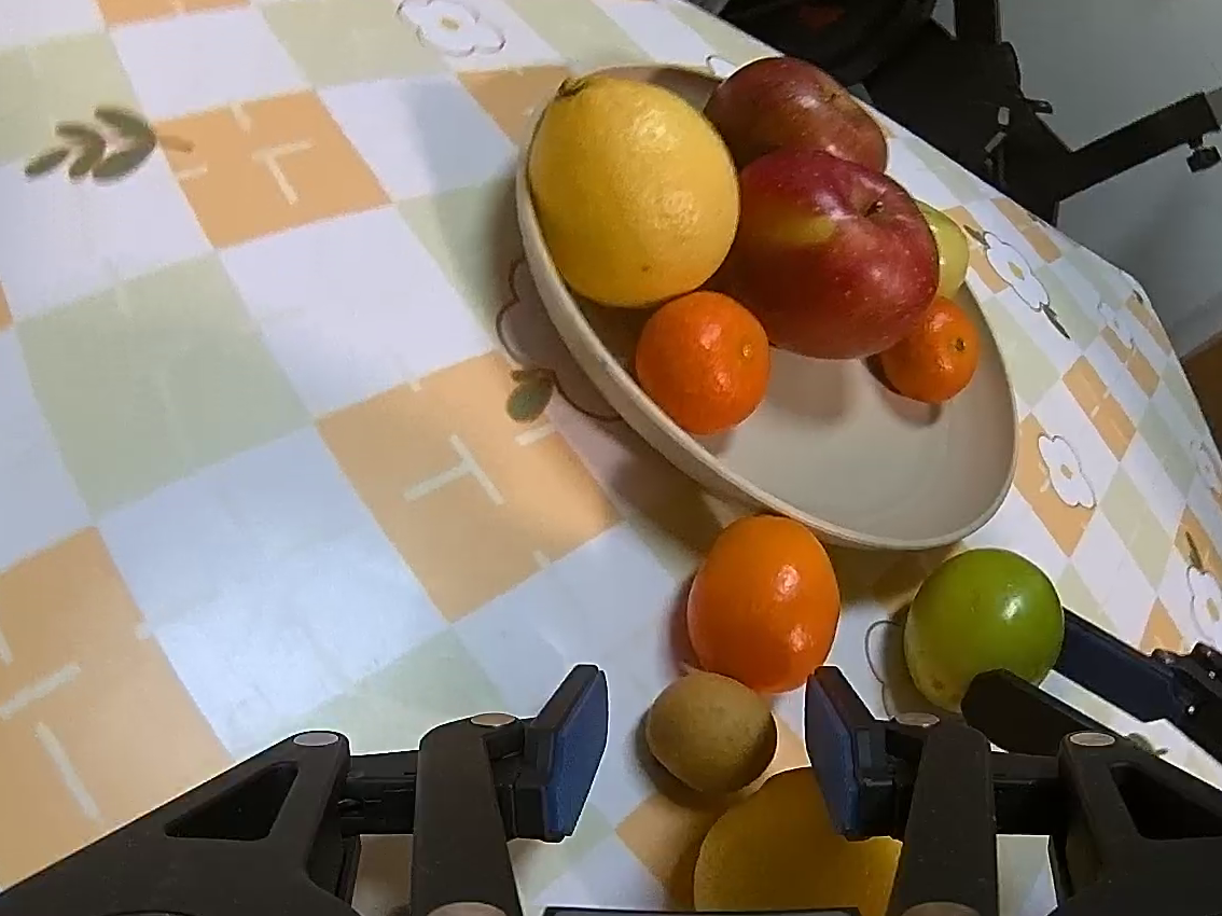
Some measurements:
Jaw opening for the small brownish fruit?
2.7 centimetres.

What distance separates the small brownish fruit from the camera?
15.6 centimetres.

